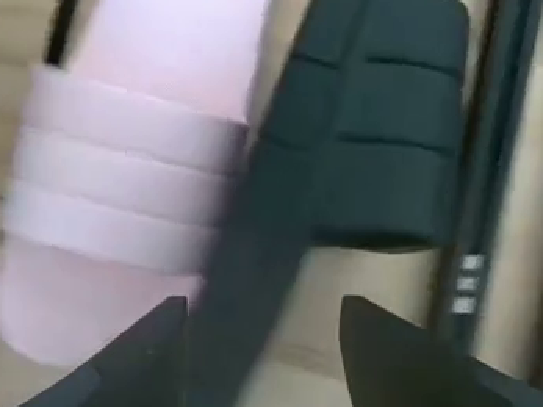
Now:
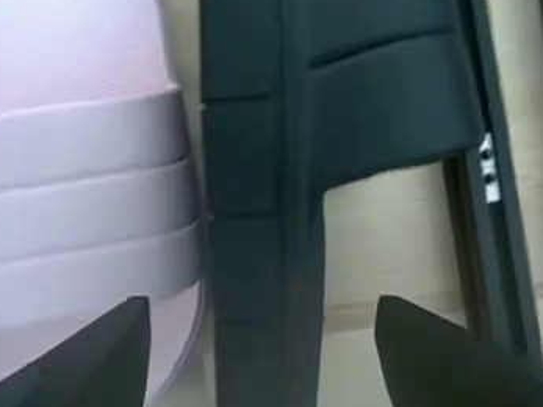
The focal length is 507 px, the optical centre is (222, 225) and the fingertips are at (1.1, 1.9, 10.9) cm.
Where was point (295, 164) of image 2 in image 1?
[301, 208]
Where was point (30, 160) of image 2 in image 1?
[119, 130]
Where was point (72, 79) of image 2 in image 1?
[170, 82]
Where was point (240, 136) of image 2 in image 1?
[274, 172]
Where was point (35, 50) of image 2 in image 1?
[154, 54]
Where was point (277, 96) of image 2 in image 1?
[311, 150]
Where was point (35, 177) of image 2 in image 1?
[117, 144]
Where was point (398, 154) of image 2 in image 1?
[376, 223]
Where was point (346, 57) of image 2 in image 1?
[364, 142]
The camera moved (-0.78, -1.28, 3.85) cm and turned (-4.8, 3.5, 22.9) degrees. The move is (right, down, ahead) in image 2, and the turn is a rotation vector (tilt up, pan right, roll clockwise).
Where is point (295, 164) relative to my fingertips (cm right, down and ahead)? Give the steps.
Match in image 1: (301, 208)
Lens distortion: small
With the camera's turn undone = (301, 208) rotated by (4.8, -3.5, -22.9) degrees = (250, 143)
Parallax in x = 250 - 295 = -45 px
Pixels from centre = 250 - 222 = 28 px
Depth = (focal length · move right - pixels from centre · move ahead) / parallax = (507 · (-0.78) - 28 · 3.85) / (-45) = (-395.46 - 107.8) / (-45) = -503.26 / (-45) = 11.2 cm
Right of the camera = (x - centre x) · depth / focal length = (295 - 222) · 11.2 / 507 = 1.6 cm
Down from the camera = (y - centre y) · depth / focal length = (164 - 225) · 11.2 / 507 = -1.3 cm
Offset = (right, down, depth) - fingertips = (1.6, -1.3, 11.2) - (1.1, 1.9, 10.9) = (0.5, -3.2, 0.3) cm
Between the fingers? no
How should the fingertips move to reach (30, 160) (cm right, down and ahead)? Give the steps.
Match in image 1: (119, 130)
Lens distortion: small
With the camera's turn undone = (119, 130) rotated by (4.8, -3.5, -22.9) degrees = (47, 140)
Parallax in y = 140 - 160 = -20 px
Pixels from centre = 140 - 225 = -85 px
Depth = (focal length · move down - pixels from centre · move ahead) / parallax = (507 · (-1.28) - (-85) · 3.85) / (-20) = (-648.96 - (-327.25)) / (-20) = -321.71 / (-20) = 16.1 cm
Right of the camera = (x - centre x) · depth / focal length = (30 - 222) · 16.1 / 507 = -6.1 cm
Down from the camera = (y - centre y) · depth / focal length = (160 - 225) · 16.1 / 507 = -2.1 cm
Offset = (right, down, depth) - fingertips = (-6.1, -2.1, 16.1) - (1.1, 1.9, 10.9) = (-7.2, -4.0, 5.2) cm
Between the fingers? no
